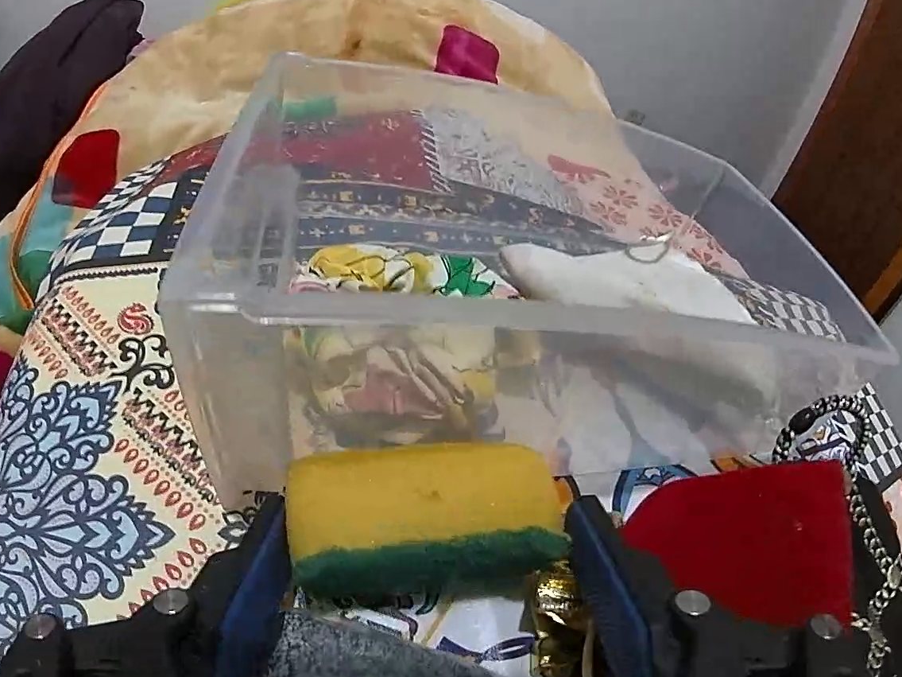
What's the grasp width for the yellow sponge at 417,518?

approximately 3.3 cm

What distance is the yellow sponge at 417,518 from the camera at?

approximately 9.9 cm

